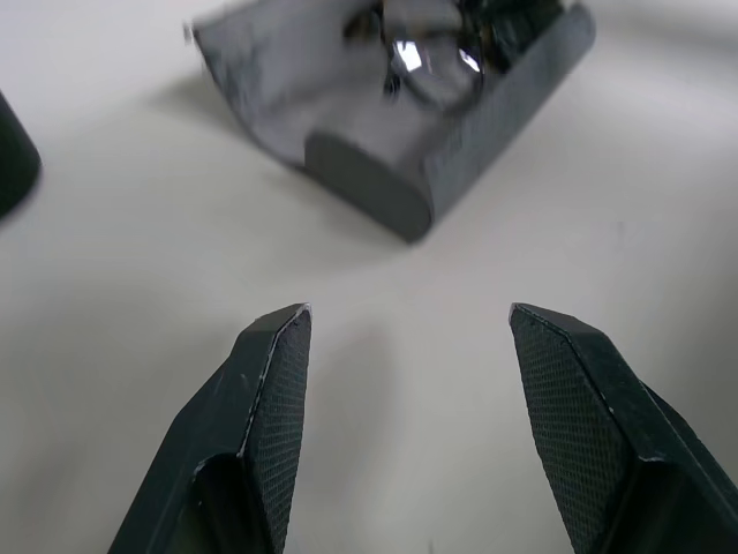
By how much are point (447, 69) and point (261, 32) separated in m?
0.091

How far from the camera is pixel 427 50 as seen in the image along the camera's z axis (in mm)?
230

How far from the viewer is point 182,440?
0.062 meters

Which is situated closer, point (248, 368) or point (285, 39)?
point (248, 368)

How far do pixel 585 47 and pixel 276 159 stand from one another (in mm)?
157

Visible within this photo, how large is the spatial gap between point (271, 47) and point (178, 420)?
182 millimetres

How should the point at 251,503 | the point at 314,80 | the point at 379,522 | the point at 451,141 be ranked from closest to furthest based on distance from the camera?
the point at 251,503, the point at 379,522, the point at 451,141, the point at 314,80

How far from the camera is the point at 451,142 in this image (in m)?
0.159

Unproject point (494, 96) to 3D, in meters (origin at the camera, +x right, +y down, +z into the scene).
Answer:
(0.048, -0.070, 0.174)

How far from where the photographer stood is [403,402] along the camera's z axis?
5.15 inches

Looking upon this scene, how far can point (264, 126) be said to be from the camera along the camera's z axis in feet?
0.648

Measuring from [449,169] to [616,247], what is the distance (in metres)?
0.075

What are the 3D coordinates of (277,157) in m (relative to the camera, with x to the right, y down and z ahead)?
(-0.038, -0.050, 0.189)

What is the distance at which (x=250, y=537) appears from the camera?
0.064 m

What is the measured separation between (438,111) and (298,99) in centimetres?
6.5

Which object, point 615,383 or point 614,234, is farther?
point 614,234

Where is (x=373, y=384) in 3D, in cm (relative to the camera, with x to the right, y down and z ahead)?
(0.1, 3.1, 13.4)

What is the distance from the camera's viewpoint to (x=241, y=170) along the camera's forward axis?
0.184 m

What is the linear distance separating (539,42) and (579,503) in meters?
0.188

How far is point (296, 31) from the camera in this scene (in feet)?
0.682

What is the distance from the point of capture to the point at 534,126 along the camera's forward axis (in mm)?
212

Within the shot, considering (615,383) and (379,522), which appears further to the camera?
(379,522)

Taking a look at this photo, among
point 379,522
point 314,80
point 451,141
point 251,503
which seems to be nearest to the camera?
point 251,503
